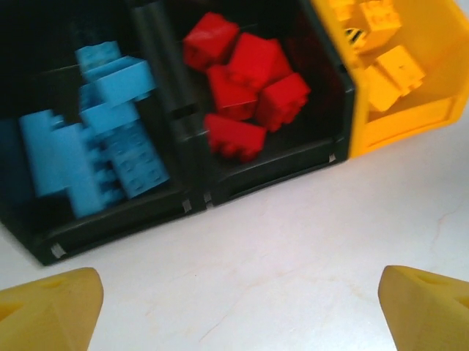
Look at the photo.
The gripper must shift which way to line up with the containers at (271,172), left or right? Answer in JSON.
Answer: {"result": "right"}
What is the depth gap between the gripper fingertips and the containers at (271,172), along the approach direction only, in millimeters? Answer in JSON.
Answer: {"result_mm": 129}
